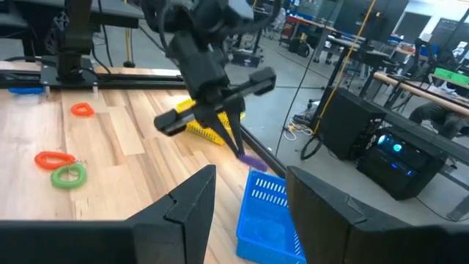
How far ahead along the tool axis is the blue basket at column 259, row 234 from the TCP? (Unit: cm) Approximately 20.9 cm.
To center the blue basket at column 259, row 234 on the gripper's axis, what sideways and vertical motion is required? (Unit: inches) Move the gripper 1.3 in right and 9.3 in down.
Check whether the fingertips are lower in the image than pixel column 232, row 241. No.
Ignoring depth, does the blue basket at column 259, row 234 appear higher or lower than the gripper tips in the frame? The blue basket at column 259, row 234 is lower in the frame.
